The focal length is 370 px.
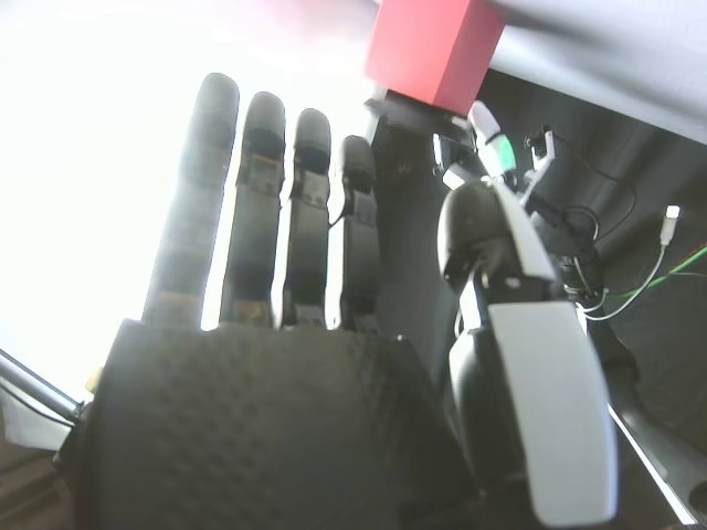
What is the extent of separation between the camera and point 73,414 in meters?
0.41
